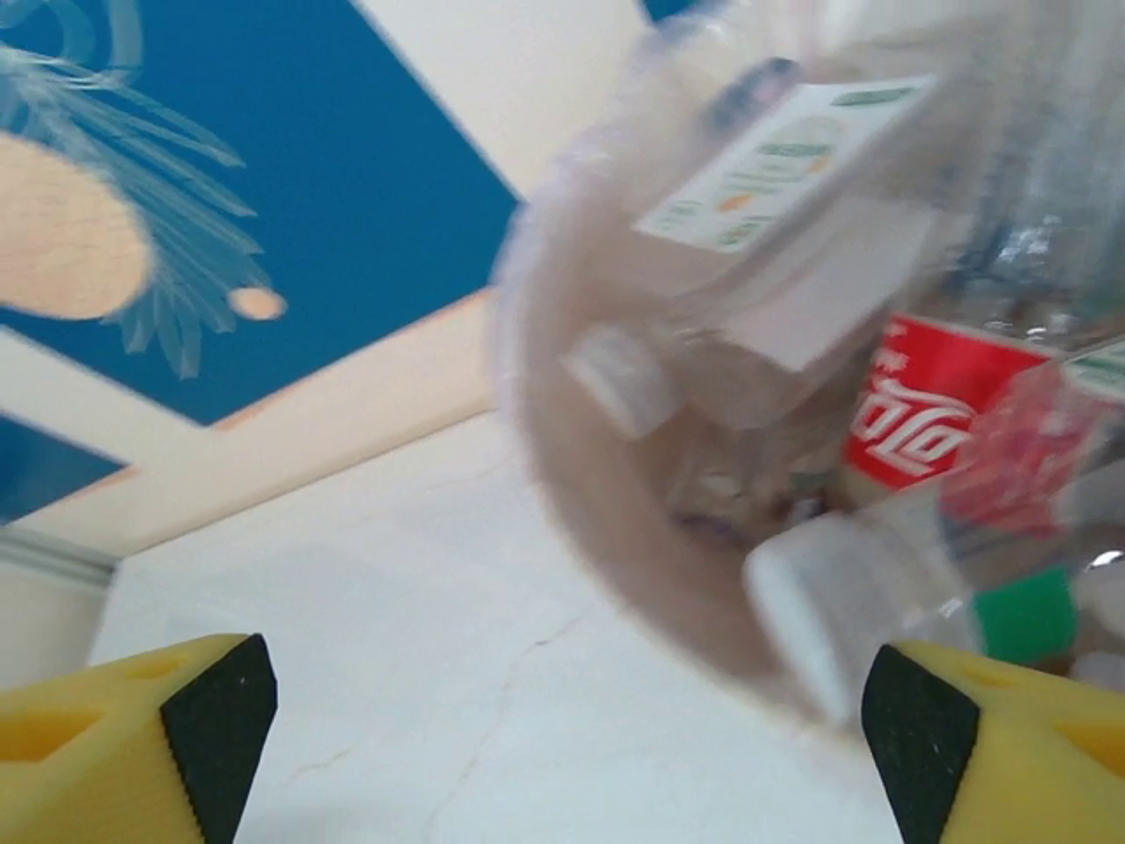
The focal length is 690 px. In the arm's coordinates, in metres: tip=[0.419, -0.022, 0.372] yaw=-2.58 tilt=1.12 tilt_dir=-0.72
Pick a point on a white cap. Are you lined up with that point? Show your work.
White cap: pixel (827, 600)
Where the gripper would land if lowered vertically: (921, 816)
Offset right in the picture ≈ 0.026 m, after correcting for the viewing angle (in raw pixels, the point is left of the landing spot)
Offset up in the picture ≈ 0.020 m
Picture right, in the arm's axes = (cos(yaw), sin(yaw)) = (cos(-2.58), sin(-2.58)) = (-0.846, -0.533)
Picture up, in the arm's axes = (-sin(yaw), cos(yaw)) = (0.533, -0.846)
Move = offset right × picture right + offset up × picture up = 0.026 × (-0.846, -0.533) + 0.020 × (0.533, -0.846) = (-0.011, -0.031) m
Target = tip + move = (0.419, -0.022) + (-0.011, -0.031) = (0.408, -0.053) m
Length of the move = √((-0.011)² + (-0.031)²) = 0.033 m
Lined up (within 0.02 m)? 0.033 ≥ 0.02, so no
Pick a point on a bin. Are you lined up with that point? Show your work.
Bin: pixel (589, 530)
Where the gripper would land if lowered vertically: (921, 816)
Offset right in the picture ≈ -0.033 m
Offset up in the picture ≈ 0.054 m
Picture right, in the arm's axes = (cos(yaw), sin(yaw)) = (cos(-2.58), sin(-2.58)) = (-0.846, -0.533)
Picture up, in the arm's axes = (-sin(yaw), cos(yaw)) = (0.533, -0.846)
Move = offset right × picture right + offset up × picture up = -0.033 × (-0.846, -0.533) + 0.054 × (0.533, -0.846) = (0.057, -0.028) m
Target = tip + move = (0.419, -0.022) + (0.057, -0.028) = (0.476, -0.050) m
Length of the move = √(0.057² + (-0.028)²) = 0.064 m
Lined up (within 0.02 m)? 0.064 ≥ 0.02, so no
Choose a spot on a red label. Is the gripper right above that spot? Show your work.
Red label: pixel (923, 414)
Where the gripper would land if lowered vertically: (921, 816)
Offset right in the picture ≈ 0.053 m
Offset up in the picture ≈ 0.079 m
Picture right, in the arm's axes = (cos(yaw), sin(yaw)) = (cos(-2.58), sin(-2.58)) = (-0.846, -0.533)
Picture up, in the arm's axes = (-sin(yaw), cos(yaw)) = (0.533, -0.846)
Move = offset right × picture right + offset up × picture up = 0.053 × (-0.846, -0.533) + 0.079 × (0.533, -0.846) = (-0.003, -0.095) m
Target = tip + move = (0.419, -0.022) + (-0.003, -0.095) = (0.416, -0.117) m
Length of the move = √((-0.003)² + (-0.095)²) = 0.095 m
Lined up (within 0.02 m)? 0.095 ≥ 0.02, so no
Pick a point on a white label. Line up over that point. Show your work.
White label: pixel (774, 176)
Where the gripper would land if lowered vertically: (921, 816)
Offset right in the picture ≈ 0.033 m, after correcting for the viewing angle (in raw pixels, the point is left of the landing spot)
Offset up in the picture ≈ 0.172 m
Picture right, in the arm's axes = (cos(yaw), sin(yaw)) = (cos(-2.58), sin(-2.58)) = (-0.846, -0.533)
Picture up, in the arm's axes = (-sin(yaw), cos(yaw)) = (0.533, -0.846)
Move = offset right × picture right + offset up × picture up = 0.033 × (-0.846, -0.533) + 0.172 × (0.533, -0.846) = (0.064, -0.163) m
Target = tip + move = (0.419, -0.022) + (0.064, -0.163) = (0.483, -0.185) m
Length of the move = √(0.064² + (-0.163)²) = 0.175 m
Lined up already (within 0.02 m)? 0.175 ≥ 0.02, so no
